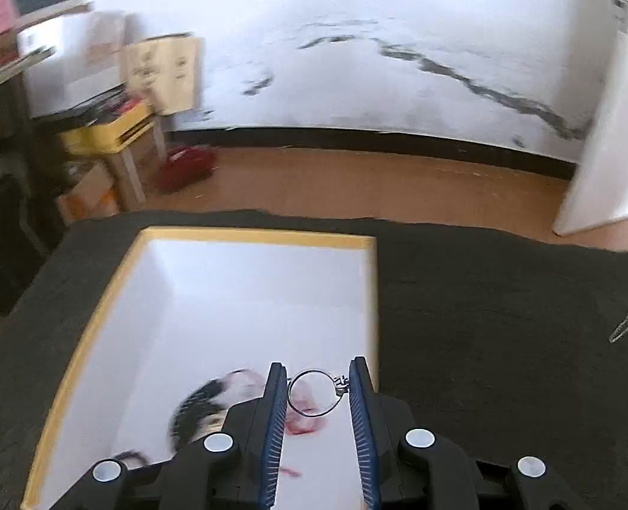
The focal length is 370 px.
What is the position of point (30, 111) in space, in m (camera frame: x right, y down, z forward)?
(-1.008, -0.536, 0.941)

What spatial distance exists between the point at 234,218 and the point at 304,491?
408mm

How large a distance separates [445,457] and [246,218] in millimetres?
521

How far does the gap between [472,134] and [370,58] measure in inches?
22.95

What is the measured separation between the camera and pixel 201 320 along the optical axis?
0.407 meters

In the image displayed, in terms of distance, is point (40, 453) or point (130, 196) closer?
point (40, 453)

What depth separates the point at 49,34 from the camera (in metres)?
0.795

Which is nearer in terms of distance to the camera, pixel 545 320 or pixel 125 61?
pixel 545 320

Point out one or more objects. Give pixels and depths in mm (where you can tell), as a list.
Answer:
- dark floral cloth [520, 370]: 354 mm
- silver ring [313, 393]
- open yellow box [92, 328]: 277 mm
- white door [627, 131]

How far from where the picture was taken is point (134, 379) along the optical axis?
0.344 m

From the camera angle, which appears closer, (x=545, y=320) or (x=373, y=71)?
(x=545, y=320)

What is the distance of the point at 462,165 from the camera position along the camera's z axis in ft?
5.196

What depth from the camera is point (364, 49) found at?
1341 millimetres

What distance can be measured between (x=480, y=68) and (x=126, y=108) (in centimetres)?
143.3

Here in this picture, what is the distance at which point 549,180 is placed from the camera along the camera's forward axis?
5.085ft

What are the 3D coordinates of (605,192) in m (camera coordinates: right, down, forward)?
(1.190, -0.280, 1.132)

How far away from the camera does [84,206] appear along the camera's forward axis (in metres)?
1.020

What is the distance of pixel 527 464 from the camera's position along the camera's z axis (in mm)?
61
